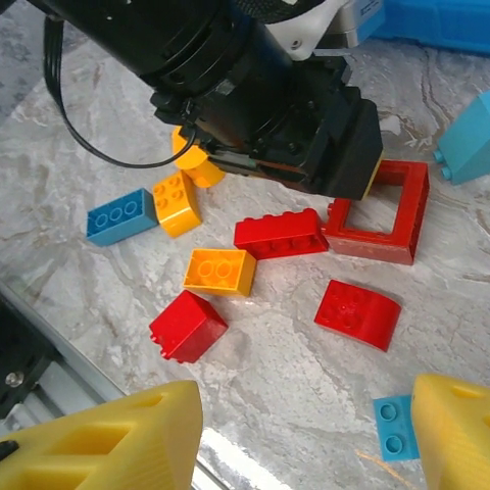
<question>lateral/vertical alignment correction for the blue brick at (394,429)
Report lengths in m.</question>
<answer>About 0.05 metres to the right and 0.11 metres down.</answer>
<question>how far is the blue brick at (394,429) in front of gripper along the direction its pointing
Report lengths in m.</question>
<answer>Estimated 0.08 metres.</answer>
